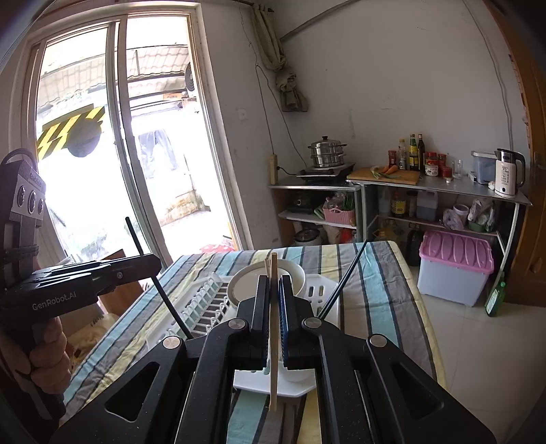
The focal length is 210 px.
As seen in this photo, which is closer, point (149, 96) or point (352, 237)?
point (352, 237)

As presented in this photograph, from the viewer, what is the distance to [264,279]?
11.3 centimetres

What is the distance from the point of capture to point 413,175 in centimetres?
103.5

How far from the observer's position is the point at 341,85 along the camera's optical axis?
132.0 cm

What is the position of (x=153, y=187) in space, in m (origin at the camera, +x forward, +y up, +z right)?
(2.606, 0.591, -1.678)

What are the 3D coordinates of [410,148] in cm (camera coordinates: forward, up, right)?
(113.8, 56.1, 96.0)

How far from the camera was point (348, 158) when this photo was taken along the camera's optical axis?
1561mm

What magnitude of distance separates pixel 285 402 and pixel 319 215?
1.35 metres

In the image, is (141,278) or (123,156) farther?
(123,156)

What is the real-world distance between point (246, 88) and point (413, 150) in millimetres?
1286

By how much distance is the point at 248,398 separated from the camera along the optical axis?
24.6 centimetres

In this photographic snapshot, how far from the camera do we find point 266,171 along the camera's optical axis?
1589 mm

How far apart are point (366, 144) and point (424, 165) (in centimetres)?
49.2

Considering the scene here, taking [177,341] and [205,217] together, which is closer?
[177,341]

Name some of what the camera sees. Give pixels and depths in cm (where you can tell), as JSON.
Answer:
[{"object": "white utensil cup", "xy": [297, 374], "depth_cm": 24.7}, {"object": "wooden chopstick", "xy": [273, 359]}]

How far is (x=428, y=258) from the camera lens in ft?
3.15

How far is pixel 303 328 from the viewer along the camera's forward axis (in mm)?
76

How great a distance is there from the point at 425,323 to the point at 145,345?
58.4 centimetres
